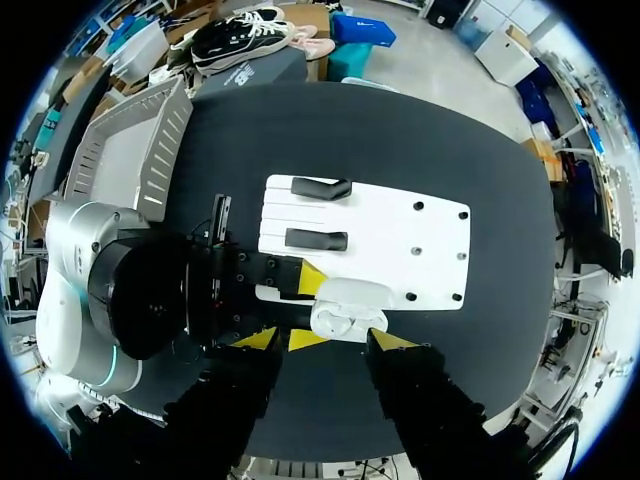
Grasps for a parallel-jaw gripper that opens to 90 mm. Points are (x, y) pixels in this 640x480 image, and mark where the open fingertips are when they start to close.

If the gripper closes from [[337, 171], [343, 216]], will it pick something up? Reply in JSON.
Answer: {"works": true}

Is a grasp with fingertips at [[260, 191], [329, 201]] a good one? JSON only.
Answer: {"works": false, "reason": "finger_hits_object"}

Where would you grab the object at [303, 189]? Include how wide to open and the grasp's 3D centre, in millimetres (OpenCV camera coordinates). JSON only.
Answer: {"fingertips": [[318, 209], [322, 176]], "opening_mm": 42, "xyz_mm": [-5, -71, 249]}

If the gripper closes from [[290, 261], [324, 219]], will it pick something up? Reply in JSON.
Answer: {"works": true}

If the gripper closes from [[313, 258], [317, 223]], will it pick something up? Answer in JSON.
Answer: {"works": true}

